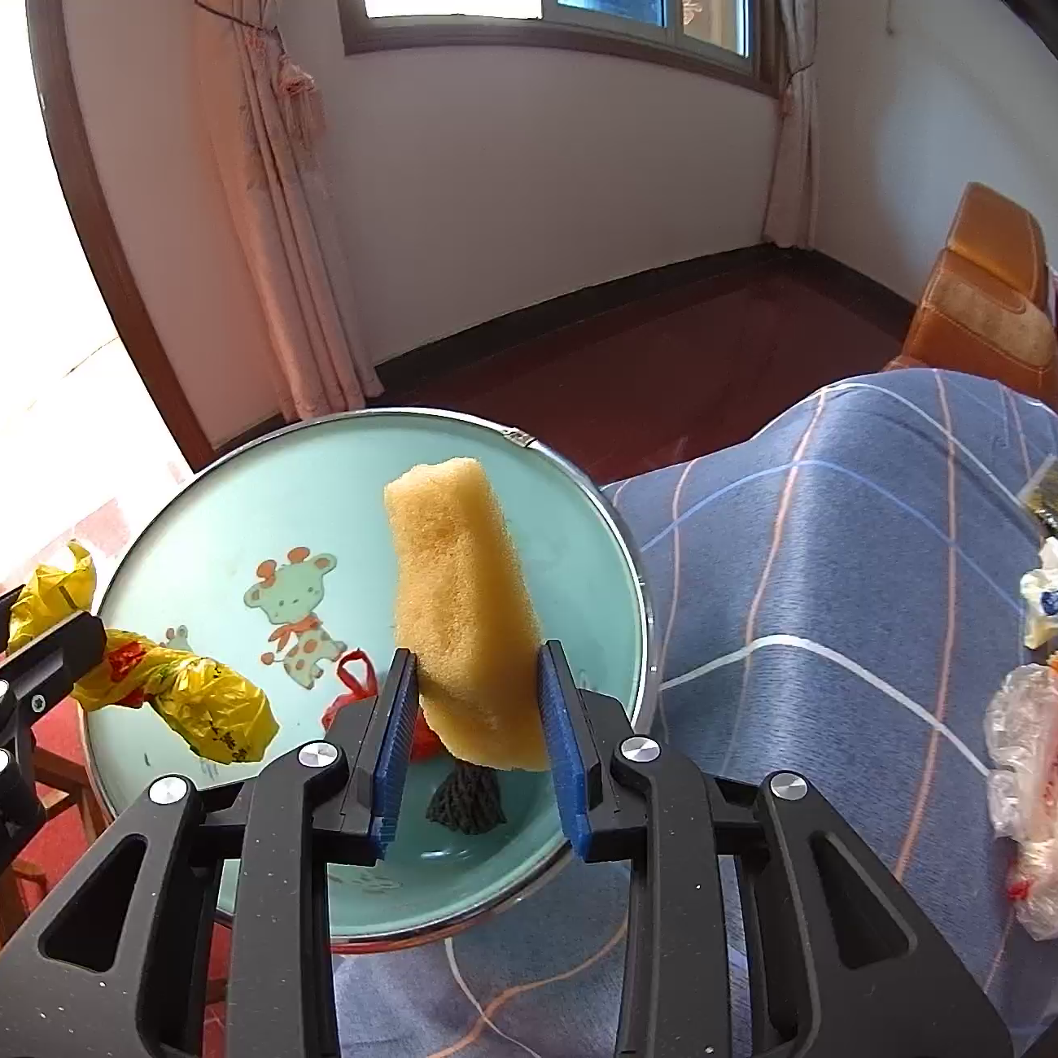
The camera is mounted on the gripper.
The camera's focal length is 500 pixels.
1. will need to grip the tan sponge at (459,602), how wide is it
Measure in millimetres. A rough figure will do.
34
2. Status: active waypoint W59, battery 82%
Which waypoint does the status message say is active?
The active waypoint is W59.
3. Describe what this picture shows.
A black gripper with blue pads holds a yellow sponge over a round, light green basin or tray, while another gripper at the left holds a crumpled yellow plastic bag.
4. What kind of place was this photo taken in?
It was taken indoors, in a room with pale walls, a window with pink curtains and a dark red floor.
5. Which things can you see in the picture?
I can see a sponge, a round basin or tray with a giraffe picture, a yellow plastic bag, something red, a dark textured object, a blue checked cloth, clear plastic packaging, curtains and a brown leather seat.
